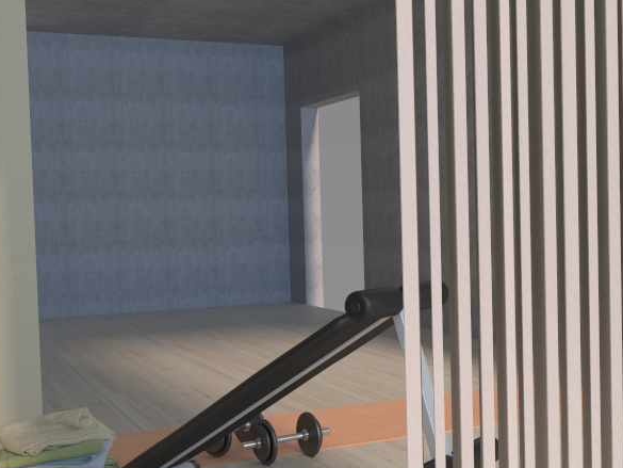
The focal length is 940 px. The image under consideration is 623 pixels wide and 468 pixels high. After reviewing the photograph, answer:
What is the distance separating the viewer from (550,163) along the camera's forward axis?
3.42 feet

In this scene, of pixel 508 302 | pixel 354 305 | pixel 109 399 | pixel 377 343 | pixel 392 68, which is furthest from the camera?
pixel 392 68

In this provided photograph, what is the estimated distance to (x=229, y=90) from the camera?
10.1 m

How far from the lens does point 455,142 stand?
1.00 meters

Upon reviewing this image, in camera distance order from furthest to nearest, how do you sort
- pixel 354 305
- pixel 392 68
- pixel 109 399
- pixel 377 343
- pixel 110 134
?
pixel 110 134 → pixel 392 68 → pixel 377 343 → pixel 109 399 → pixel 354 305

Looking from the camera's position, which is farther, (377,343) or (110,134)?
(110,134)

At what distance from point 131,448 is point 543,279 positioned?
3.18 m

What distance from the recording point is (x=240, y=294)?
1014 cm

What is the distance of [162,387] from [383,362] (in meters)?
1.41

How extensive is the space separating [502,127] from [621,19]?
0.22 m

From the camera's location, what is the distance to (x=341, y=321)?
255 cm

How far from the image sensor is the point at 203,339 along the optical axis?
7374mm

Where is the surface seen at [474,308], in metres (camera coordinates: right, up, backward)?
(1.20, -0.55, -6.87)

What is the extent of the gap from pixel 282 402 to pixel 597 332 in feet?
12.6

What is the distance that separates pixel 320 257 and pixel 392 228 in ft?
6.73

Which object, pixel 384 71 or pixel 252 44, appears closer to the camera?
pixel 384 71

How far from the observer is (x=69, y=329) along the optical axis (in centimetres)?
833

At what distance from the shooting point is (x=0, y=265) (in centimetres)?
421

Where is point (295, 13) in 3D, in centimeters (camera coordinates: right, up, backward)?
(-14, 200, -864)

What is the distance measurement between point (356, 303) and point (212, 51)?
7918mm

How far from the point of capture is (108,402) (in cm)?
498

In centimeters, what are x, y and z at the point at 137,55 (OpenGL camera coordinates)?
(-174, 179, -971)

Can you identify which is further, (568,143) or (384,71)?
(384,71)
